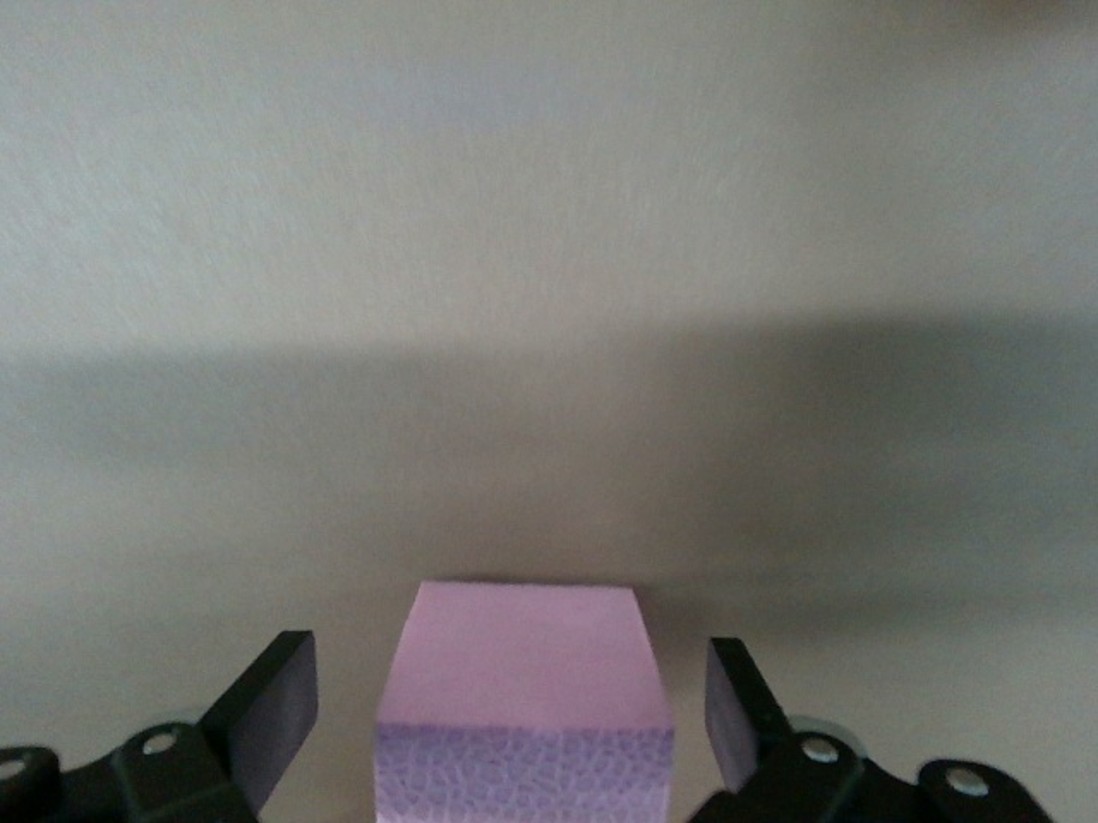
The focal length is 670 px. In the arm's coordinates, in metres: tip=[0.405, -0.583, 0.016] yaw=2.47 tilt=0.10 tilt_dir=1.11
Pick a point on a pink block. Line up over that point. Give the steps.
Pink block: at (522, 695)
Where the gripper would land: (512, 670)
Gap right in the image ≈ 0.004 m
Gap up in the image ≈ 0.013 m (measured in the arm's xy plane; from this camera angle, the point appears below the landing spot)
Image right, in the arm's axes = (cos(yaw), sin(yaw)) = (cos(2.47), sin(2.47)) = (-0.783, 0.622)
Image up, in the arm's axes = (-sin(yaw), cos(yaw)) = (-0.622, -0.783)
Move = gap right · image right + gap up · image up = 0.004 · (-0.783, 0.622) + 0.013 · (-0.622, -0.783) = (-0.011, -0.008) m
New position = tip + move = (0.405, -0.583) + (-0.011, -0.008) = (0.394, -0.591) m
Length of the move = √((-0.011)² + (-0.008)²) = 0.014 m
Already lined up (within 0.02 m)? 0.014 < 0.02, so yes
